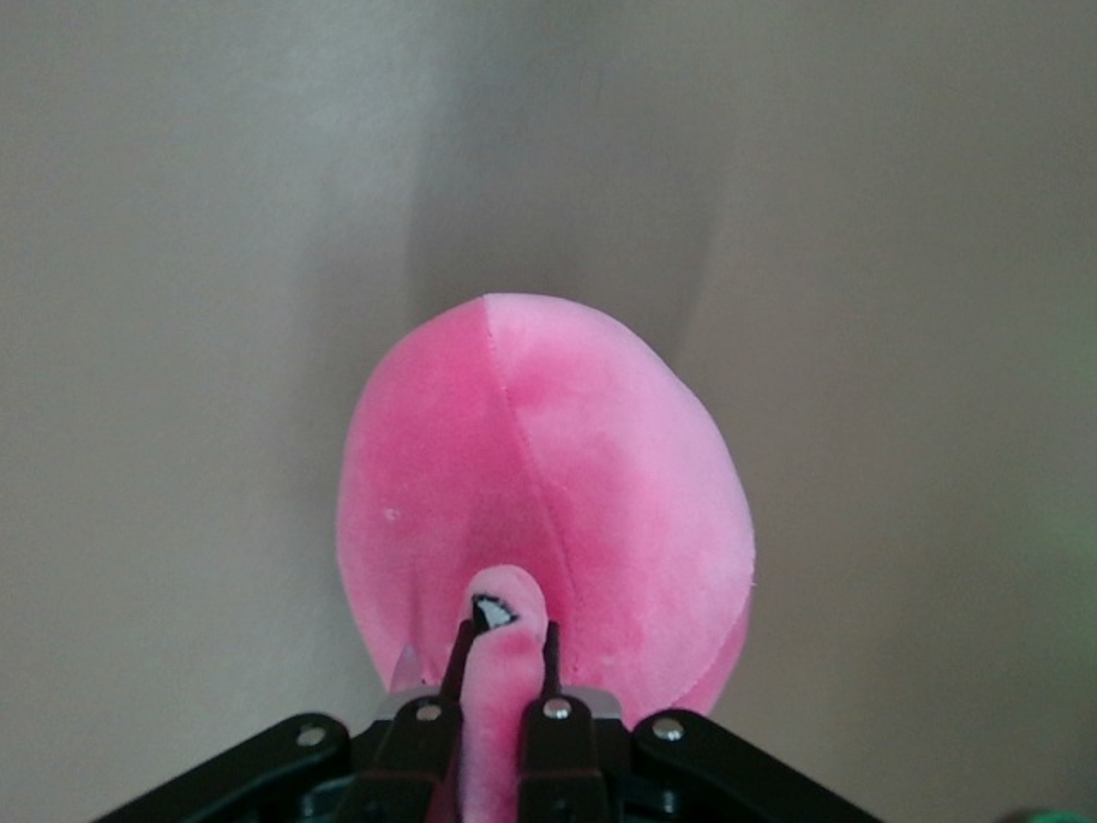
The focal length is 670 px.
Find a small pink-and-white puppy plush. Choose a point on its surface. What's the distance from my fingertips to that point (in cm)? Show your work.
Where the fingertips would meet: pixel (509, 655), depth ≈ 16.4 cm
Small pink-and-white puppy plush: pixel (535, 467), depth ≈ 17.2 cm
Ahead = object depth − fingertip depth = 17.2 − 16.4 = 0.8 cm
Right of the fingertips ≈ 0.6 cm
Down from the fingertips ≈ -4.6 cm
Straight-line distance = √(ahead² + right² + down²) = √(0.8² + 0.6² + (-4.6)²) = 4.7 cm
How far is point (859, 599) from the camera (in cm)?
47.3
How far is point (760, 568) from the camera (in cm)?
44.7
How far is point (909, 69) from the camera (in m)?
0.372
